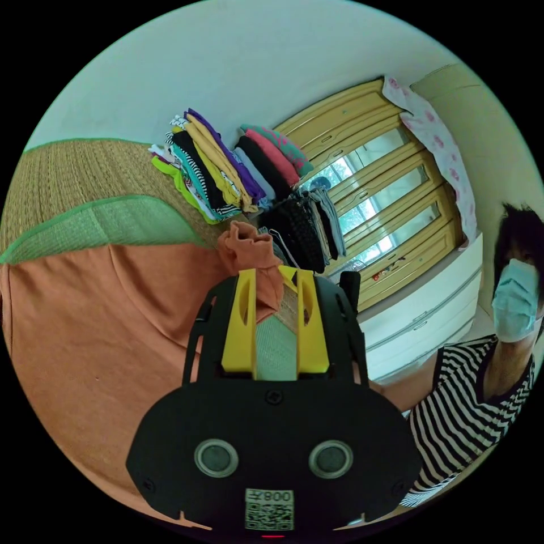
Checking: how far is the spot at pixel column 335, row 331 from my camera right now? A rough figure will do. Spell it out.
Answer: Seventy-six millimetres.
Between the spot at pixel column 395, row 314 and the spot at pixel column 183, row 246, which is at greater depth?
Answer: The spot at pixel column 395, row 314.
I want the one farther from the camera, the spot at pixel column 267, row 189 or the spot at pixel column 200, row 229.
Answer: The spot at pixel column 267, row 189.
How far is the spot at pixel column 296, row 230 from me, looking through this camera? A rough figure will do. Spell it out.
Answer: Seven hundred twenty-nine millimetres.
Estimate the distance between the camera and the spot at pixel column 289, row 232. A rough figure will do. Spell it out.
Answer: Seven hundred forty-seven millimetres.
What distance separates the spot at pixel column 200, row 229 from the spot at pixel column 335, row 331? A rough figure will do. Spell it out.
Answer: Four hundred thirty-six millimetres.
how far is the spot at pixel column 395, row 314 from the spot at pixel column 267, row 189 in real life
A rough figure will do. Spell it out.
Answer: One thousand seven hundred twenty-four millimetres.
